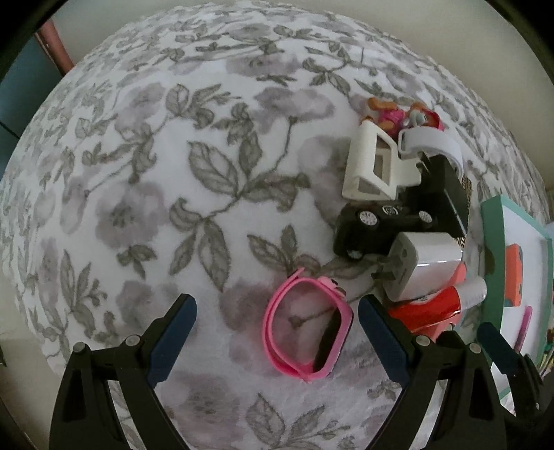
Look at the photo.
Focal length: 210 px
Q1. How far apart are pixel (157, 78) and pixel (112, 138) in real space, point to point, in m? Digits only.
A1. 0.089

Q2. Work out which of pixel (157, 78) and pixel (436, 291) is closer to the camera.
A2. pixel (436, 291)

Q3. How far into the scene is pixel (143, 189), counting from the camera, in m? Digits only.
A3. 0.136

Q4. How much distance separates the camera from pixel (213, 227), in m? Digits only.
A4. 0.132

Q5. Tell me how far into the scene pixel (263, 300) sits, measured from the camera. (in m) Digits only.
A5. 0.125

